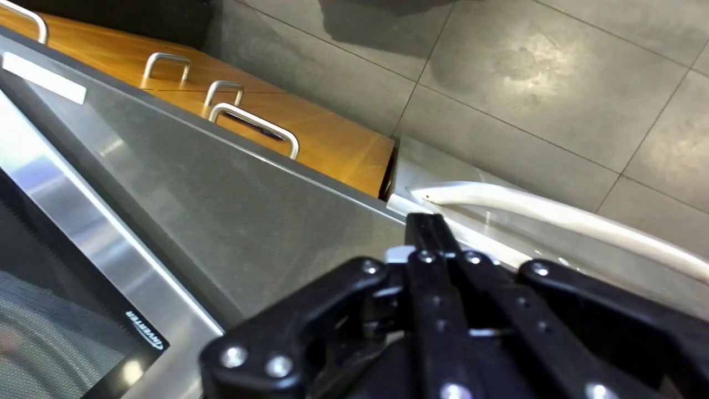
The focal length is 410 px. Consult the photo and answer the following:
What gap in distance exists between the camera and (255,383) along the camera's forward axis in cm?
8.3

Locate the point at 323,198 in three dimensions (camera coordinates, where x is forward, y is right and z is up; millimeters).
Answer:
(336, -27, 1)

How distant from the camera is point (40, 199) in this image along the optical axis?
0.310m

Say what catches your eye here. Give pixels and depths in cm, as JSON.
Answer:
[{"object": "dishwasher handle", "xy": [554, 213], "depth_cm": 39.9}, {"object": "counter", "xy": [266, 221], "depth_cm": 34.8}]

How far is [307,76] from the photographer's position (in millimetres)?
1189

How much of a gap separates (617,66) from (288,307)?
1.248 metres

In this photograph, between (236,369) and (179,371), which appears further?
(179,371)

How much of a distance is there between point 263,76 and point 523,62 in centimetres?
73.2

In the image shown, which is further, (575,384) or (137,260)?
(137,260)

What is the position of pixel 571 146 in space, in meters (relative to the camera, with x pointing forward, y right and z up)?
(1.131, 0.602, 0.152)

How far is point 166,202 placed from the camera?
36.0cm

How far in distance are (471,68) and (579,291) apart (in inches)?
43.75

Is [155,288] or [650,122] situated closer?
[155,288]

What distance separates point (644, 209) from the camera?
3.743 ft

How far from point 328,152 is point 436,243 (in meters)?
0.487

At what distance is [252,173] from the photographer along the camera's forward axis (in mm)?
340

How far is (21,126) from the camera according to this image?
341 millimetres

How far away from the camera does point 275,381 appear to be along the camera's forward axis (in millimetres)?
87
